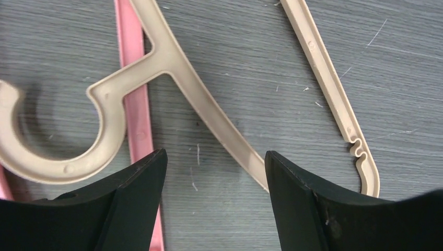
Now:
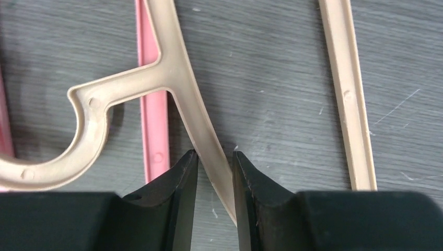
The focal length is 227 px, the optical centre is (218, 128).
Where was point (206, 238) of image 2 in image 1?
[189, 212]
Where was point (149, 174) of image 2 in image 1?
[135, 150]
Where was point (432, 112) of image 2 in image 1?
[364, 85]
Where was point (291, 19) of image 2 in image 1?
[245, 13]
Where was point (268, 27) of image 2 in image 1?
[227, 20]
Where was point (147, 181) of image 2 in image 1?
[130, 160]
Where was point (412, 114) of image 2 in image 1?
[349, 88]
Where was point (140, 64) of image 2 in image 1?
[121, 54]
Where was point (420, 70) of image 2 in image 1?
[350, 52]
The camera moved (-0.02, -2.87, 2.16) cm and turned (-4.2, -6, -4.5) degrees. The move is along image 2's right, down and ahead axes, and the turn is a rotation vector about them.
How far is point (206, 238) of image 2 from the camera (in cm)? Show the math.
In image 1: (189, 212)
Lens distortion: small
With the camera's turn undone = (189, 212) rotated by (4.2, 6, 4.5) degrees = (208, 191)
Disparity in y = 191 - 238 = -47 px
Pixels from centre = 191 - 128 = 63 px
Depth = (focal length * move down - pixels from centre * move ahead) / disparity = (227 * (-2.87) - 63 * 2.16) / (-47) = (-651.49 - 136.08) / (-47) = -787.57 / (-47) = 16.8 cm
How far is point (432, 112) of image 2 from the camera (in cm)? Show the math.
In image 1: (364, 85)
Lens distortion: small
With the camera's turn undone = (364, 85) rotated by (4.2, 6, 4.5) degrees = (407, 77)
Disparity in y = 77 - 112 = -35 px
Pixels from centre = 77 - 128 = -51 px
Depth = (focal length * move down - pixels from centre * move ahead) / disparity = (227 * (-2.87) - (-51) * 2.16) / (-35) = (-651.49 - (-110.16)) / (-35) = -541.33 / (-35) = 15.5 cm
